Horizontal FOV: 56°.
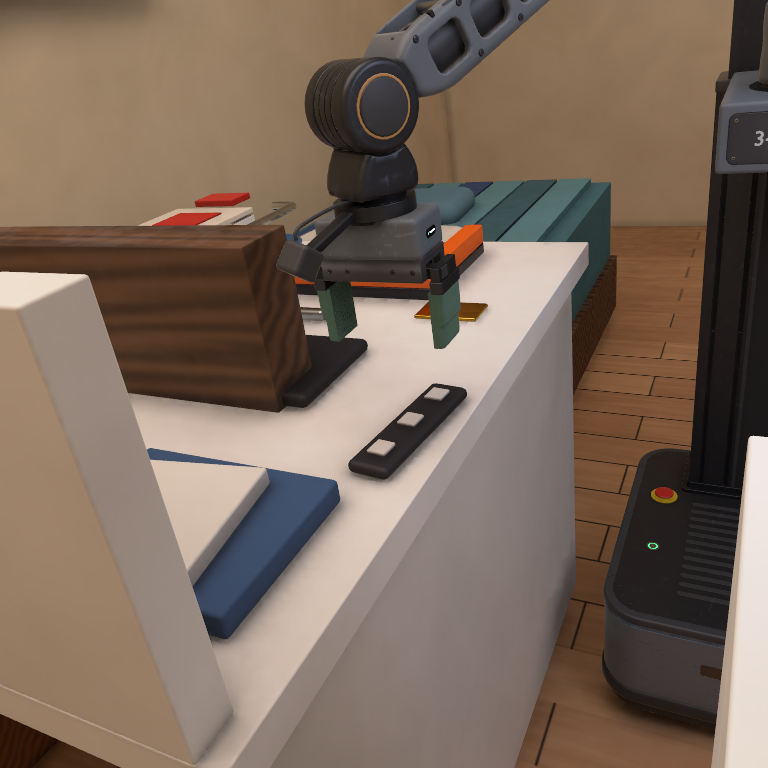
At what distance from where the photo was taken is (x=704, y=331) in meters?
1.235

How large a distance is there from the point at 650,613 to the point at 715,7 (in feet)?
9.932

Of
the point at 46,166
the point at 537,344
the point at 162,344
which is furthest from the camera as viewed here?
the point at 46,166

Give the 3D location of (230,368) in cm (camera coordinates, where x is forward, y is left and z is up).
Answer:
(80.2, 17.1, 1.7)

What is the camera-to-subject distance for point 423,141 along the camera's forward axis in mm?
3652

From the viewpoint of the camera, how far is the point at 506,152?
3838mm

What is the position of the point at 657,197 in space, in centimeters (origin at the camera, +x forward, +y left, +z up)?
(361.5, -137.2, 93.5)

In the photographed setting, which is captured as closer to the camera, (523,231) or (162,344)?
(162,344)

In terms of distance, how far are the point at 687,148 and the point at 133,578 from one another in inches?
144.94

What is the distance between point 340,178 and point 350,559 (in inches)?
11.98

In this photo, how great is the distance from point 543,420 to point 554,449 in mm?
108

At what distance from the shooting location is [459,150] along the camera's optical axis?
3.944m

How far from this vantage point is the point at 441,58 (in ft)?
1.865

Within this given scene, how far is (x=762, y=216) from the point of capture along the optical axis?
1.113 meters

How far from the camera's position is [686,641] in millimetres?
1106

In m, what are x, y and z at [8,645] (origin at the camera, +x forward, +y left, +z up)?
(0.460, 0.239, -0.167)

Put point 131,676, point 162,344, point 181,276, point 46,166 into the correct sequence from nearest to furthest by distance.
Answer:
point 131,676 → point 181,276 → point 162,344 → point 46,166

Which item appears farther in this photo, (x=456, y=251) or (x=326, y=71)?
(x=456, y=251)

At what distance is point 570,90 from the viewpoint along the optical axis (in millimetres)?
3559

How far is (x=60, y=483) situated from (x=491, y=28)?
48.7cm

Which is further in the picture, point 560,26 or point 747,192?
point 560,26

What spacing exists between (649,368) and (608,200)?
60.7 centimetres

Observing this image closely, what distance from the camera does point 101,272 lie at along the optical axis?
0.820 m
